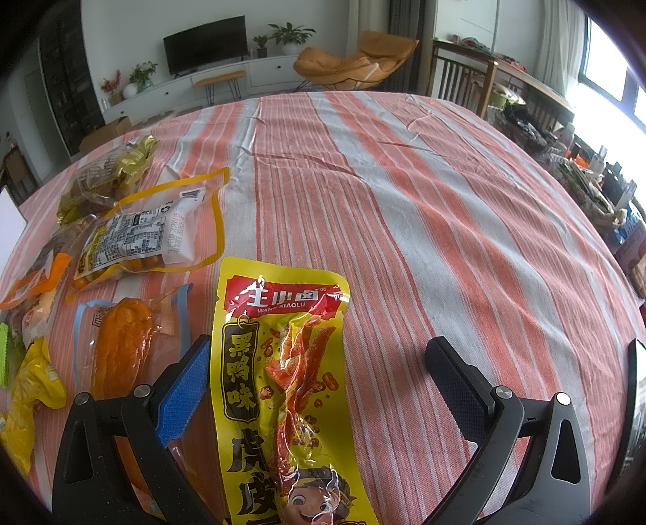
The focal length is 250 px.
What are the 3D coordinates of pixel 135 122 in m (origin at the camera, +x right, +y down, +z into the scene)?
(-2.036, -1.606, 1.837)

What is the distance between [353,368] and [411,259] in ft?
0.250

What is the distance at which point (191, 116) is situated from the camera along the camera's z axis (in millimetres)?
333

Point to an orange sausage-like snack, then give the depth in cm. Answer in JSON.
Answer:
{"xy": [121, 351], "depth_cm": 7.9}

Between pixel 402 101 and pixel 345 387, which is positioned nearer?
pixel 345 387

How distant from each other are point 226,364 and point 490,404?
10.1cm

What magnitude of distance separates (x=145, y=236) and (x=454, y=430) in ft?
0.676

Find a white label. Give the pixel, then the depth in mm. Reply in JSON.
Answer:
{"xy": [149, 230], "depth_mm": 134}

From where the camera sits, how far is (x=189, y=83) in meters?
1.729

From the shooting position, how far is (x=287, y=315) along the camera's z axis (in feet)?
0.351

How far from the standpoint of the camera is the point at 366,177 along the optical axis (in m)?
0.198

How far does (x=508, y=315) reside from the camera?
12.1cm

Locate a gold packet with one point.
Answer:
(109,170)

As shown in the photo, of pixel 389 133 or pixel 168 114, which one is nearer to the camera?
pixel 389 133

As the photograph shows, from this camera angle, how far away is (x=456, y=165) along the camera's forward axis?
221mm

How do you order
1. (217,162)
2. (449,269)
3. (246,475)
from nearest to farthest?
(246,475), (449,269), (217,162)

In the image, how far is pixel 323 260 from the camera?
14.8 cm

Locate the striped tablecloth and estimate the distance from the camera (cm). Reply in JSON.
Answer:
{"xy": [444, 210], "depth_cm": 17.4}

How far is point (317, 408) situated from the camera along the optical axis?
91mm

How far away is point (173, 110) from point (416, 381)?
9.533 ft

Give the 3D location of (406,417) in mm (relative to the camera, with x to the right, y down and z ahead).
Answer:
(39, 68, 95)
